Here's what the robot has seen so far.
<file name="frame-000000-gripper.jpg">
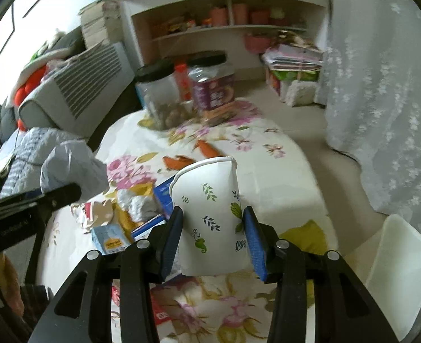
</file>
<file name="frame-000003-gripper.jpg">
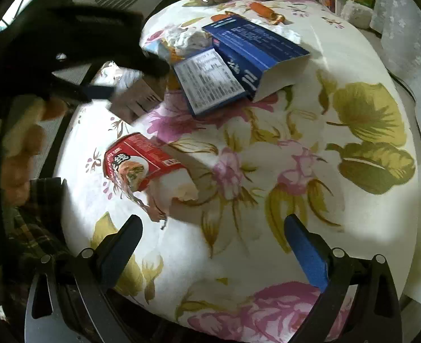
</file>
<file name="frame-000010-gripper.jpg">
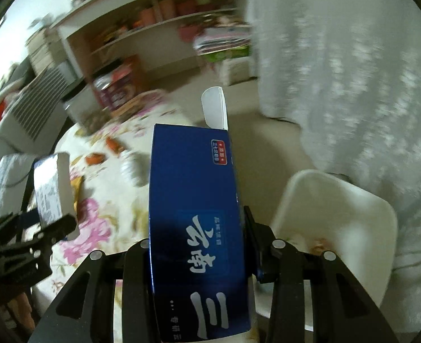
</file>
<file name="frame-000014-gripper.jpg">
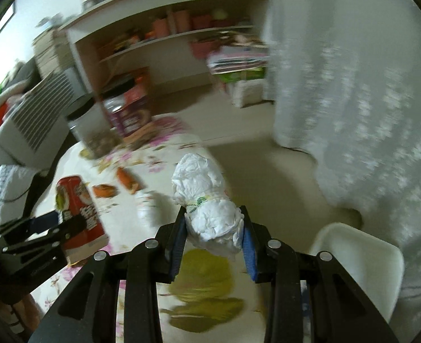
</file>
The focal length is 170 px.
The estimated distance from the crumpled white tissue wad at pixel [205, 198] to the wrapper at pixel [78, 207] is 153 millimetres.
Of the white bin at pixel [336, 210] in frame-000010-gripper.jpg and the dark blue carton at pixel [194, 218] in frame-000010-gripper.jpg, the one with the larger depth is the white bin.
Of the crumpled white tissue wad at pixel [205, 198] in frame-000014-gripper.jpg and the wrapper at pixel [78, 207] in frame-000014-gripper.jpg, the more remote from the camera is the wrapper.
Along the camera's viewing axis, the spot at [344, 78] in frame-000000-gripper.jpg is 410 millimetres out.
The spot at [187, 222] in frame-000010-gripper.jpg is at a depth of 80 millimetres.
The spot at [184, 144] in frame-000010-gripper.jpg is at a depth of 100 millimetres.
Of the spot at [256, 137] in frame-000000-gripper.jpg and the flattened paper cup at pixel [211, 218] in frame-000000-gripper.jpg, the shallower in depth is the flattened paper cup at pixel [211, 218] in frame-000000-gripper.jpg.
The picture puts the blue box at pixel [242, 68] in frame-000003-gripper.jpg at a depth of 146 millimetres.
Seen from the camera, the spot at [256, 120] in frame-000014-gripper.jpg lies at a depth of 838 millimetres.
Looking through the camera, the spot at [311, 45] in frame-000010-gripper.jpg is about 348 millimetres away.
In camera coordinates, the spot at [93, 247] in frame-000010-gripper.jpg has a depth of 232 millimetres.
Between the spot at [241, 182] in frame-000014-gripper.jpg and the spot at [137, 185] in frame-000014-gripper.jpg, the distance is 391 millimetres.
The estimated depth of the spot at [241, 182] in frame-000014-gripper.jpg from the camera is 619 millimetres.
